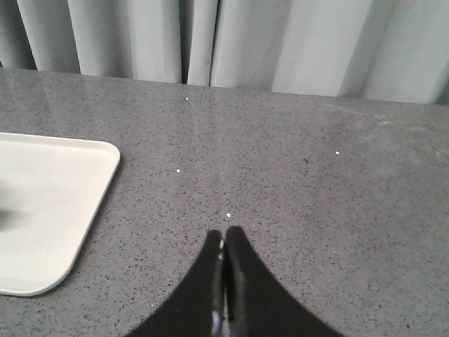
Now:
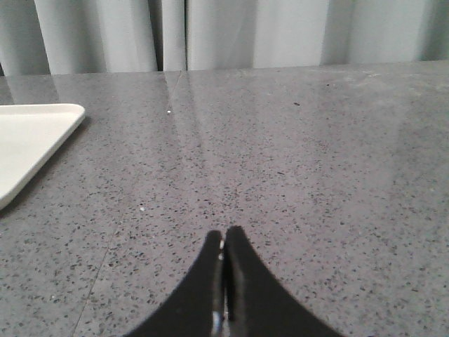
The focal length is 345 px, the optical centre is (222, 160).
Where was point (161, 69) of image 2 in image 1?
[185, 80]
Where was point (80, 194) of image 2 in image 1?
[122, 265]
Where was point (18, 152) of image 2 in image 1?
[67, 203]
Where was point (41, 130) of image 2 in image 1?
[83, 172]
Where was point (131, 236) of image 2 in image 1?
hidden
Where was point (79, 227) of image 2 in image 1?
[124, 307]
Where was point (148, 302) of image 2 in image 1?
out of view
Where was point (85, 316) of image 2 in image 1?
out of view
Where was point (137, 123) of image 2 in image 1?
[164, 170]
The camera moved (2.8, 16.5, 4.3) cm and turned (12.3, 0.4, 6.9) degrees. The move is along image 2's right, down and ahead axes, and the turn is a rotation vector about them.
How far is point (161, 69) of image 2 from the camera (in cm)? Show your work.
Match in image 1: (185, 80)
Lens distortion: small
Without the rotation = (185, 80) rotated by (-12.3, -0.4, -6.9) degrees = (179, 160)
Parallax in y = 160 - 69 = 91 px
Pixels from centre = 160 - 160 = 0 px
Depth = (focal length · move down - pixels from centre · move ahead) / parallax = (345 · 16.5 - 0 · 4.3) / 91 = (5692.5 - 0) / 91 = 5692.5 / 91 = 62.6 cm
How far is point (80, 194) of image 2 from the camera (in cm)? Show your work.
Match in image 1: (122, 265)
Lens distortion: small
Without the rotation = (122, 265) rotated by (-12.3, -0.4, -6.9) degrees = (129, 366)
Parallax in y = 366 - 194 = 172 px
Pixels from centre = 366 - 160 = 206 px
Depth = (focal length · move down - pixels from centre · move ahead) / parallax = (345 · 16.5 - 206 · 4.3) / 172 = (5692.5 - 885.8) / 172 = 4806.7 / 172 = 27.9 cm
